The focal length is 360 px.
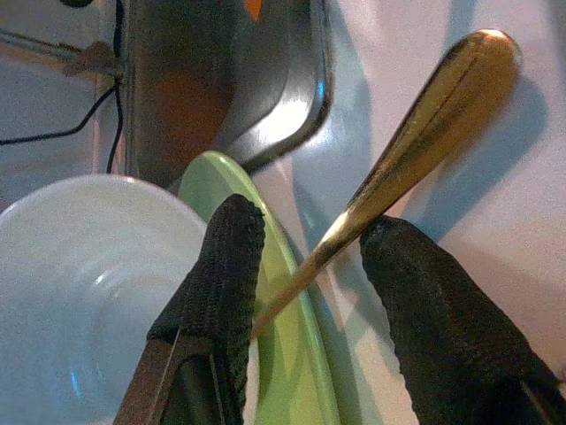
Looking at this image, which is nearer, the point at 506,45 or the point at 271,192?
the point at 506,45

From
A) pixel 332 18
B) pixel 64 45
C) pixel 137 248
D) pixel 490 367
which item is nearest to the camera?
pixel 490 367

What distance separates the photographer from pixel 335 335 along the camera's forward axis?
123 millimetres

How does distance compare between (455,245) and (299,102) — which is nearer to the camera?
(455,245)

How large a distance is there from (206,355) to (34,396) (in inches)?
6.90

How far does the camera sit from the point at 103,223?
16.7 centimetres

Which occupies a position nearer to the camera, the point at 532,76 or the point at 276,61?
the point at 532,76

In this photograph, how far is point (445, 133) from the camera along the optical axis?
88 millimetres

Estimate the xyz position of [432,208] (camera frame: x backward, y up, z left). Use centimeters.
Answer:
(-9.8, 0.3, -4.0)

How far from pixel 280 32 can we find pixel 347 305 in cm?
12.1

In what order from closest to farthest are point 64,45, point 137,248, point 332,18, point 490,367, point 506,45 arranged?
point 490,367, point 506,45, point 332,18, point 137,248, point 64,45

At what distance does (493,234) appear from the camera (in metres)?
0.087

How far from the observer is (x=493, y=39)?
0.271 ft

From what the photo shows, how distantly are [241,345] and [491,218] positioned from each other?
6.7cm

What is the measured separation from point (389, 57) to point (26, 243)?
177mm

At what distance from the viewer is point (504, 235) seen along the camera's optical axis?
8.6 cm

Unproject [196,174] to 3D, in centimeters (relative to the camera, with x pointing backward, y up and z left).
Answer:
(-18.6, 2.2, 4.6)

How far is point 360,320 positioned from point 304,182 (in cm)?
5.8

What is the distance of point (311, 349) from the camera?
0.402 feet

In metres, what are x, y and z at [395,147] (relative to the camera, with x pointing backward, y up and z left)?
(-0.094, 0.019, -0.029)

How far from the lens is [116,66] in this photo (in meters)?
0.518

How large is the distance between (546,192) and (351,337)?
0.227 ft

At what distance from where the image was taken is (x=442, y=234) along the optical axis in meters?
0.096
